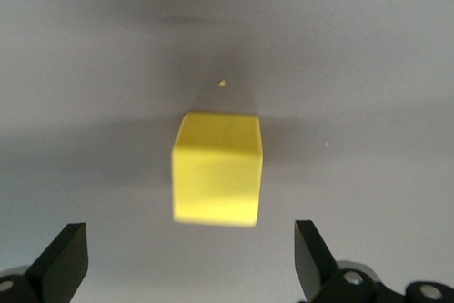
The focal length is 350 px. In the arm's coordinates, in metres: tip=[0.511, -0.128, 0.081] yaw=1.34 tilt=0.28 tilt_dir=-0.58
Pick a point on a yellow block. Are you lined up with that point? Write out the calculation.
Yellow block: pixel (217, 169)
Spot straight below the gripper: (198, 194)
Error right in the picture ~ 0.011 m
Error up in the picture ~ 0.016 m
Picture right, in the arm's axes = (cos(yaw), sin(yaw)) = (cos(1.34), sin(1.34)) = (0.229, 0.973)
Picture up, in the arm's axes = (-sin(yaw), cos(yaw)) = (-0.973, 0.229)
Move = error right * picture right + error up * picture up = 0.011 * (0.229, 0.973) + 0.016 * (-0.973, 0.229) = (-0.013, 0.014) m
Target = tip + move = (0.511, -0.128) + (-0.013, 0.014) = (0.498, -0.114) m
Distance to move = sqrt((-0.013)**2 + 0.014**2) = 0.019 m
Lined up (within 0.02 m)? 0.019 < 0.02, so yes
